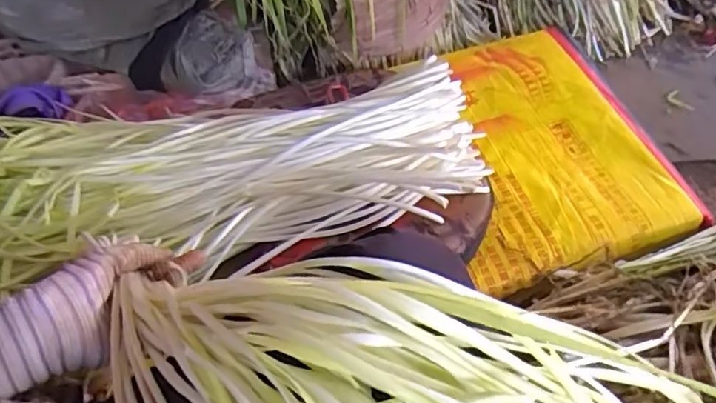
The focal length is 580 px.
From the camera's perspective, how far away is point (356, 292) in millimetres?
274

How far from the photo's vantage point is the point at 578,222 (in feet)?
1.967

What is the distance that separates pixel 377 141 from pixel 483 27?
0.529 metres

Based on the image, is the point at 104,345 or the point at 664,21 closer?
the point at 104,345

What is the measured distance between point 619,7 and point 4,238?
955 mm

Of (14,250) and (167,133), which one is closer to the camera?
(14,250)

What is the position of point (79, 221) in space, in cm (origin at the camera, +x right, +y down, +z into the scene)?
(-25.8, 1.9, 53.5)

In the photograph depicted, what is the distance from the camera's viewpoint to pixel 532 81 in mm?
741

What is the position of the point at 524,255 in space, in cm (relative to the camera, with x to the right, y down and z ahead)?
(16.6, 5.4, 58.7)

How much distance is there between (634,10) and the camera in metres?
0.989

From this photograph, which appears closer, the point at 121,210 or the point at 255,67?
the point at 121,210

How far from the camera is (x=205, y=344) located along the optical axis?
0.301 meters

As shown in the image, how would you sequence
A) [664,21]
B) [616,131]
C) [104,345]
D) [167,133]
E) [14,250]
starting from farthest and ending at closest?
[664,21] → [616,131] → [167,133] → [14,250] → [104,345]

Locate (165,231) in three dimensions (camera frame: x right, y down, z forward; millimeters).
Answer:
(-183, 28, 551)

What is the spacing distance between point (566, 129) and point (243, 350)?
52.6cm

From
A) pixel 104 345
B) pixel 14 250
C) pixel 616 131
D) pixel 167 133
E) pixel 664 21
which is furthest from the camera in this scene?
pixel 664 21

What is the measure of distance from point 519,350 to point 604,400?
4.7 cm

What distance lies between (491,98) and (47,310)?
0.550 meters

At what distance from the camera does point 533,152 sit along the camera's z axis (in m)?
0.678

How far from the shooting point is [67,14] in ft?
2.501

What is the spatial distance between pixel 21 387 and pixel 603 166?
1.908 feet

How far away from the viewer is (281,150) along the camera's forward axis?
1.849 ft

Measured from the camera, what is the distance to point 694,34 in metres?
1.040
